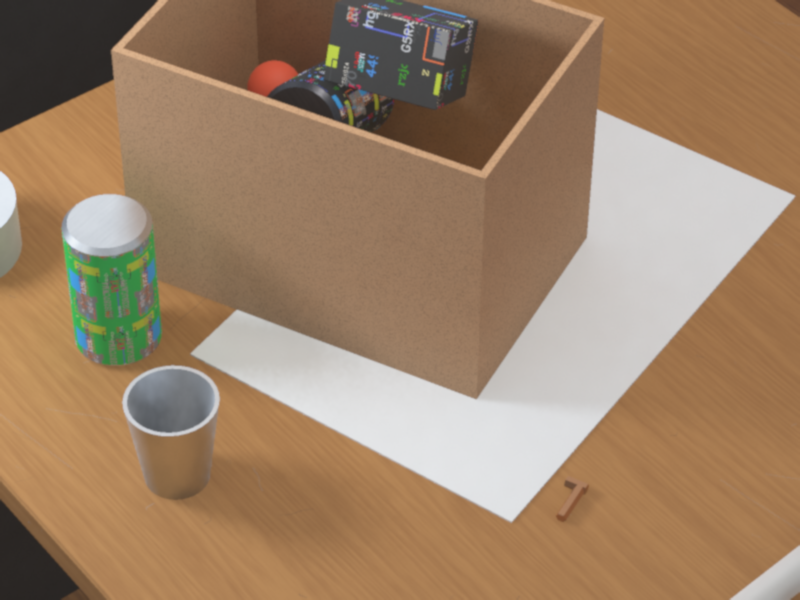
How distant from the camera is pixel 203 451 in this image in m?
1.766

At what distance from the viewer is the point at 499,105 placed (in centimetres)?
193.7

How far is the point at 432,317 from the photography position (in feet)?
6.002

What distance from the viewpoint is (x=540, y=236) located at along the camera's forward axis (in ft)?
6.153

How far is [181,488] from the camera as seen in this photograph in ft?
5.857

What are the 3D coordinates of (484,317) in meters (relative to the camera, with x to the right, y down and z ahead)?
(0.061, 0.013, 1.815)

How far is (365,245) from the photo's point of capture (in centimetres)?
181.4

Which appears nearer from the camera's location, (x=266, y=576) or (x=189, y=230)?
(x=266, y=576)

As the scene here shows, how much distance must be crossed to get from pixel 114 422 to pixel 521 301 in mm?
317

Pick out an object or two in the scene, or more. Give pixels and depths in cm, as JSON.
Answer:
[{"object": "hex key", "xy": [572, 497], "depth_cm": 179.0}, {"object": "box", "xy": [401, 51], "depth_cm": 182.1}]

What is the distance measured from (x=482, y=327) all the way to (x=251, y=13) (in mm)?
350

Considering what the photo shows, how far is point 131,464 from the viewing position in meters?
1.820

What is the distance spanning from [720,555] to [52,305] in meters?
0.552

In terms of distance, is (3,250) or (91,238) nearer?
(91,238)

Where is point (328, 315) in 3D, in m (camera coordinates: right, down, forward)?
(-0.054, 0.012, 1.884)

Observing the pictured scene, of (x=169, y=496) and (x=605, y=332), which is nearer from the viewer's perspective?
(x=169, y=496)

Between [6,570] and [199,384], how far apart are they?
958 mm

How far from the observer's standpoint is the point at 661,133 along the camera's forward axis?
2.086 meters
